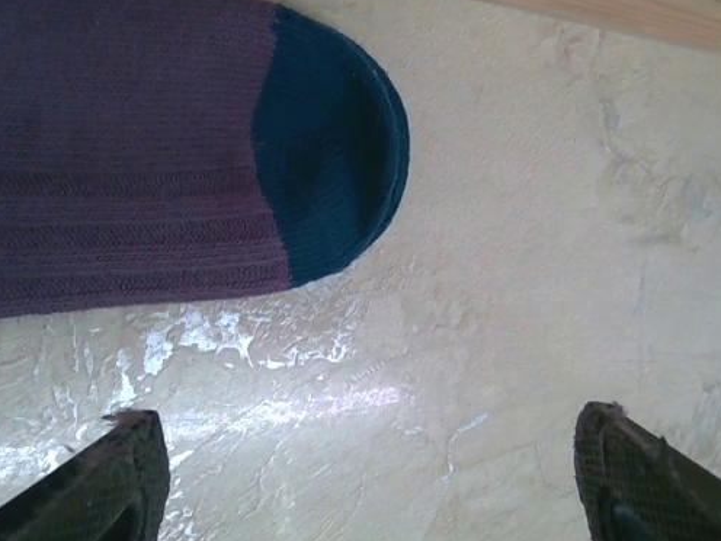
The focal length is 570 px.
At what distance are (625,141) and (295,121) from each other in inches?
6.03

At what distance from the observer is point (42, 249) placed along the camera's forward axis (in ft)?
0.42

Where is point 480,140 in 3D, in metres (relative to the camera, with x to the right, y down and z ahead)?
(0.042, -0.045, 0.195)

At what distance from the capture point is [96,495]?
2.95 inches

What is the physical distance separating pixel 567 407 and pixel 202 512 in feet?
0.50

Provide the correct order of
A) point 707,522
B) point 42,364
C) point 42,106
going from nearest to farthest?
point 707,522
point 42,106
point 42,364

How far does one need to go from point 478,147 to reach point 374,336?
7.4cm

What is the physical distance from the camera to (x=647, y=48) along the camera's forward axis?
22.9cm

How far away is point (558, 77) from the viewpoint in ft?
0.68

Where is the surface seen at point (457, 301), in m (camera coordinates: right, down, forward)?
(0.034, 0.011, 0.203)

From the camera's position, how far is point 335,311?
0.590 feet

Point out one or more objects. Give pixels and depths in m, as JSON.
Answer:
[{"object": "purple sock", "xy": [76, 141], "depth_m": 0.125}]

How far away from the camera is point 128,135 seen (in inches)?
5.13

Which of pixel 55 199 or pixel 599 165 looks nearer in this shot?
pixel 55 199

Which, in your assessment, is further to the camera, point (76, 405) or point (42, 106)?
point (76, 405)

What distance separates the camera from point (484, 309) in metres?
0.21

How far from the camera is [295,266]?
0.484ft

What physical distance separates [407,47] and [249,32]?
61 millimetres
